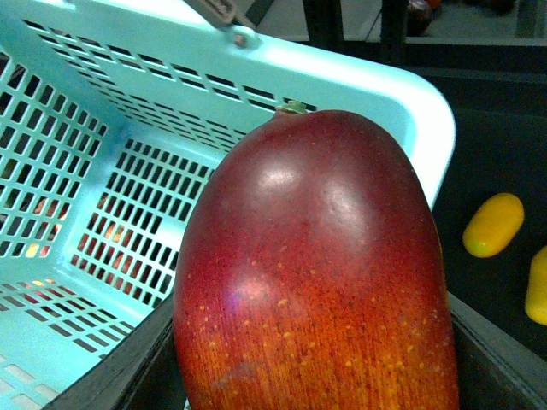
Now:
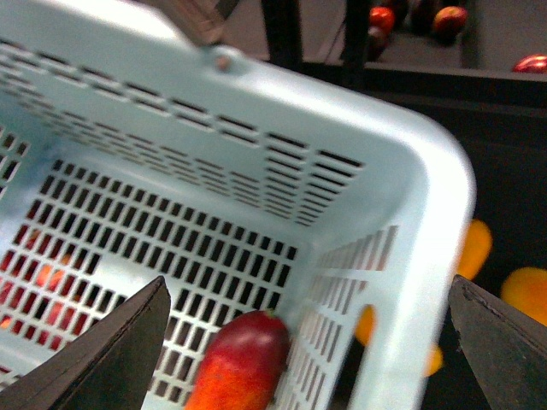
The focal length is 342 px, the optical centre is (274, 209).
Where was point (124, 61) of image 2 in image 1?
[170, 47]
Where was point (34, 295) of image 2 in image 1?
[112, 249]
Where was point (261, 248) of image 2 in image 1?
hidden
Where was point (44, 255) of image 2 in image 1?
[119, 217]
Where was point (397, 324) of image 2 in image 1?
hidden
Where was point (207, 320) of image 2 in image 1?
hidden
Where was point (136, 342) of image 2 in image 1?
on the gripper
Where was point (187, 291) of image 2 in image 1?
hidden
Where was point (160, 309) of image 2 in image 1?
on the gripper
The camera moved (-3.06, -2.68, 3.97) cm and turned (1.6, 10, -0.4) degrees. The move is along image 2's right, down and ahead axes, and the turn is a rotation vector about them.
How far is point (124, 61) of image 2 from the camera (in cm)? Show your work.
In image 1: (170, 47)
Lens distortion: small
Corrected for the turn = (170, 47) rotated by (-1.6, -10, 0.4) degrees = (104, 46)
Shift in x = 104 - 124 = -20 px
Pixels from centre = 104 - 274 = -170 px
Depth = (focal length * move right - pixels from centre * move ahead) / shift = (342 * (-3.06) - (-170) * 3.97) / (-20) = (-1046.52 - (-674.9)) / (-20) = -371.62 / (-20) = 18.6 cm
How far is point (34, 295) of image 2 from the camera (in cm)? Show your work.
In image 1: (112, 249)
Lens distortion: small
Corrected for the turn = (112, 249) rotated by (-1.6, -10, 0.4) degrees = (30, 262)
Shift in y = 262 - 295 = -33 px
Pixels from centre = 262 - 209 = 53 px
Depth = (focal length * move down - pixels from centre * move ahead) / shift = (342 * (-2.68) - 53 * 3.97) / (-33) = (-916.56 - 210.41) / (-33) = -1126.97 / (-33) = 34.2 cm
